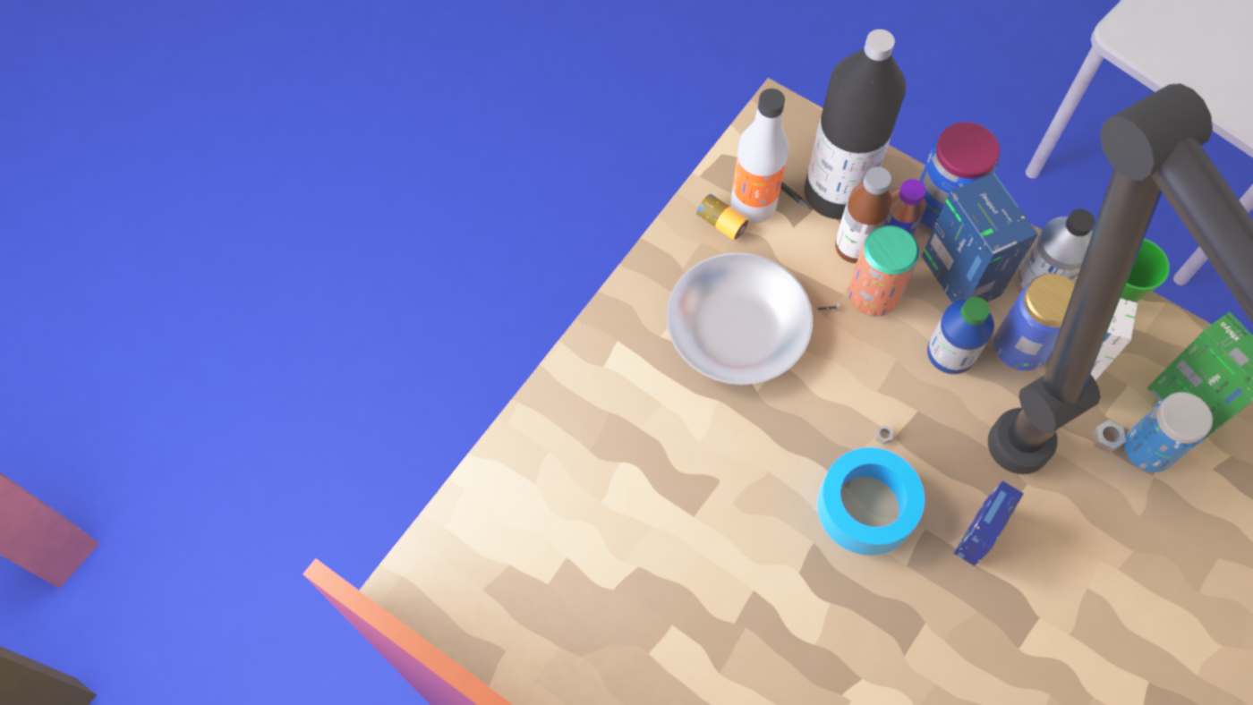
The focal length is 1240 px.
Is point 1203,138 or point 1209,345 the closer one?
point 1203,138

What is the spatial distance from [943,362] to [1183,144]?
22.05 inches

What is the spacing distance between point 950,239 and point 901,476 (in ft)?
0.985

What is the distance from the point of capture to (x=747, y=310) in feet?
5.124

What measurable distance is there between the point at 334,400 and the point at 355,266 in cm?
30.6

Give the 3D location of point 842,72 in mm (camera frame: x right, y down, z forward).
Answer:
(246, -318, 1408)

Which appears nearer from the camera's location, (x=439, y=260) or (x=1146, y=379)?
(x=1146, y=379)

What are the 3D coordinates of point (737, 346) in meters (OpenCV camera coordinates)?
(0.139, -0.007, 1.541)

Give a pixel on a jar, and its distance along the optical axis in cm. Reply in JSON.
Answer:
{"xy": [1168, 432], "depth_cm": 138.4}

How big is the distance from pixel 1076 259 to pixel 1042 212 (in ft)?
4.138

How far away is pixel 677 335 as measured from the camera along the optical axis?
152.7 cm

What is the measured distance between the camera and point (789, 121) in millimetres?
1684

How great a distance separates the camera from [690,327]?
5.075 feet

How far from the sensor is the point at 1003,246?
1.422 meters

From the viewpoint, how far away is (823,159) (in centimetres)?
152.4

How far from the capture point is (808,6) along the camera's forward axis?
2.888 metres

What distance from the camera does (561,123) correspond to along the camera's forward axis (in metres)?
2.755

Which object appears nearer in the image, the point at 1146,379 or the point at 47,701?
the point at 1146,379
